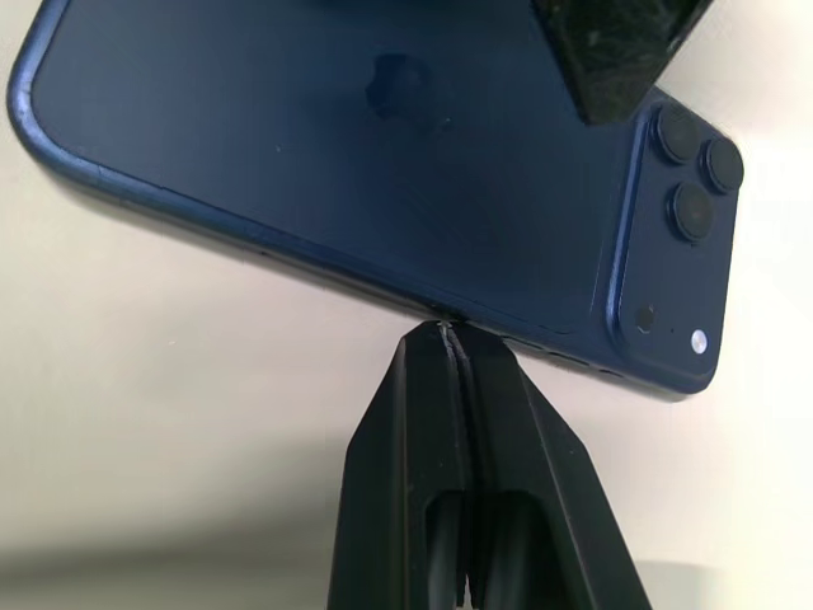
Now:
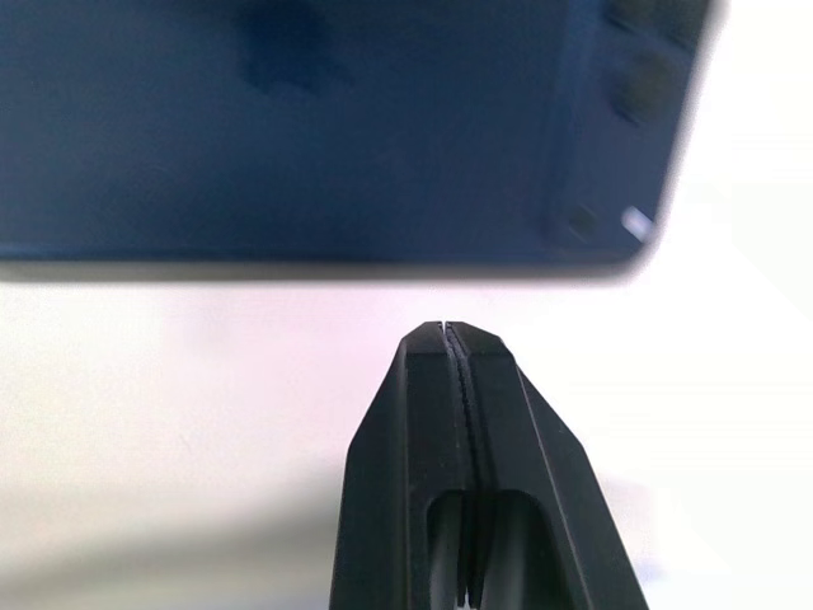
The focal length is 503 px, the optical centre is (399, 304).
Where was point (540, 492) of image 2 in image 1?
on the gripper
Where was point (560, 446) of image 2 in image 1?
on the gripper
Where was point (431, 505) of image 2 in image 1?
on the gripper
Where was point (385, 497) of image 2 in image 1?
on the gripper
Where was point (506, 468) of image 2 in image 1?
on the gripper
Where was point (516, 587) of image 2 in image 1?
on the gripper
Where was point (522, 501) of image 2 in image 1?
on the gripper
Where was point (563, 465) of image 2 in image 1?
on the gripper
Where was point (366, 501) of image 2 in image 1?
on the gripper
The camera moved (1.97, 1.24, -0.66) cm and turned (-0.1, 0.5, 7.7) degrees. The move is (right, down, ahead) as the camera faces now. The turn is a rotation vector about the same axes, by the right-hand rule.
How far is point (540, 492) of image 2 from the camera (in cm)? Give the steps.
Match in image 1: it moves with the camera, so can't triangulate
Depth ~ 5.8 cm
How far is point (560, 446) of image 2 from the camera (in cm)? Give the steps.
Match in image 1: it moves with the camera, so can't triangulate
Depth ~ 6.5 cm
